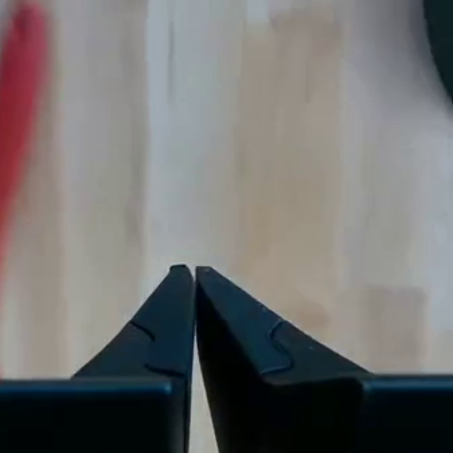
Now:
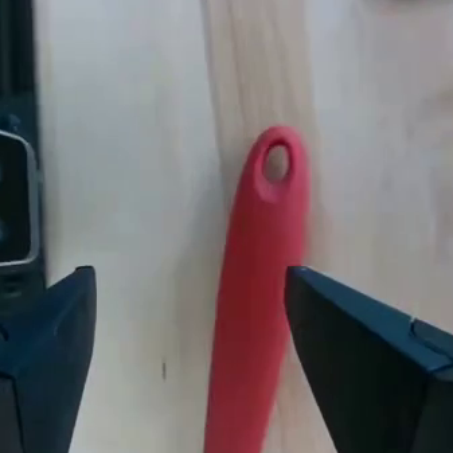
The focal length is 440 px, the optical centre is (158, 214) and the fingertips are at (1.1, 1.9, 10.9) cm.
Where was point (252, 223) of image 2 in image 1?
[13, 60]
